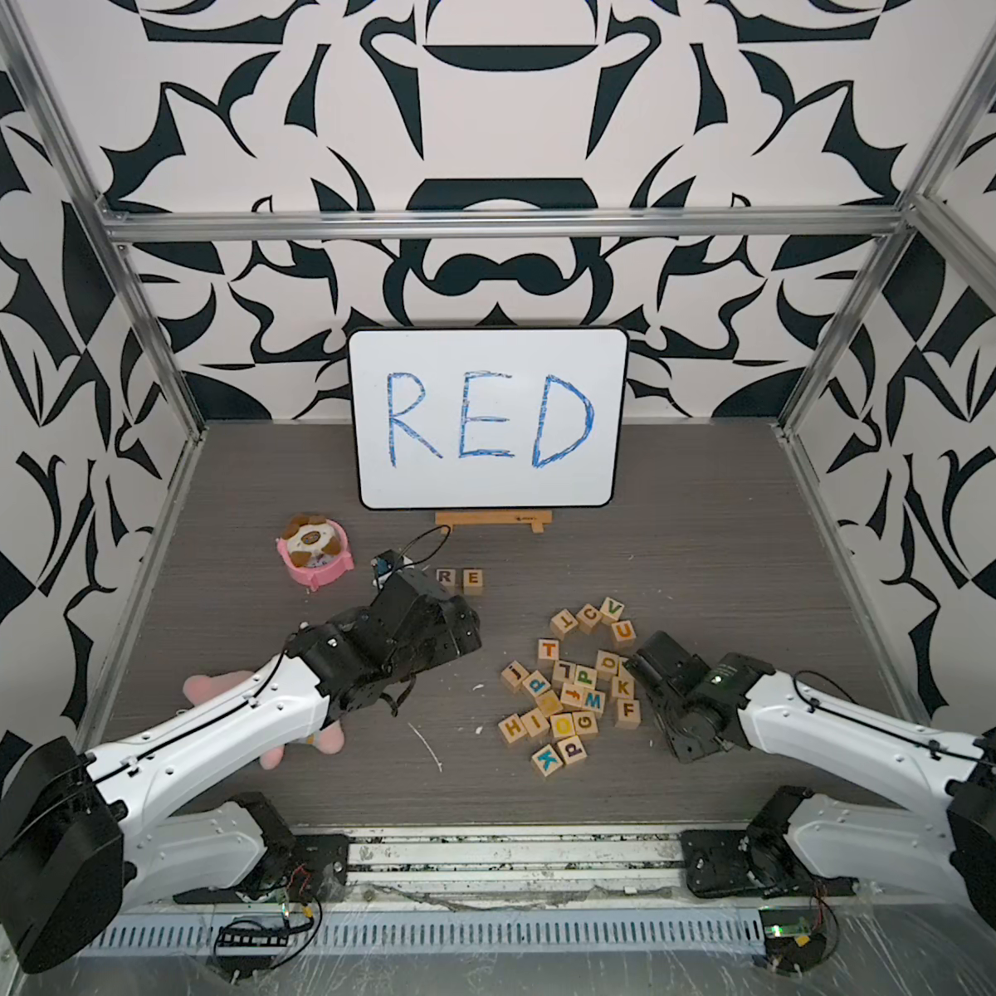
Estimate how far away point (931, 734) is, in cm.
48.7
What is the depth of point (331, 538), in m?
0.981
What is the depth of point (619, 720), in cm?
85.3
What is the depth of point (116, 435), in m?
1.013
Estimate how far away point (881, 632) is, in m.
1.010
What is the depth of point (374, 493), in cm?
102.2
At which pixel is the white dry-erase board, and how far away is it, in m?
(442, 417), 0.971 m
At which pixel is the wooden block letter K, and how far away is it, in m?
(548, 759), 0.811 m
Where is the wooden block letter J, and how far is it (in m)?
(516, 673), 0.886 m
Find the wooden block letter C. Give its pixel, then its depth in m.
(589, 617), 0.938 m
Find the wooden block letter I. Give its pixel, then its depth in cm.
(535, 723), 84.2 cm
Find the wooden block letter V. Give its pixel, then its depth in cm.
(611, 611), 94.8 cm
